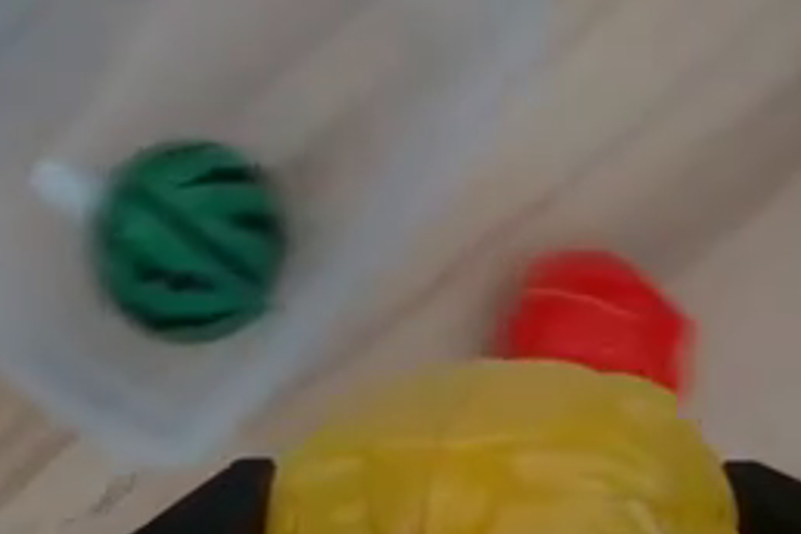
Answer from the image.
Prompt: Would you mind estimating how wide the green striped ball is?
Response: 5.2 centimeters

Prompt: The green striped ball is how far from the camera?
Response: 28.7 centimeters

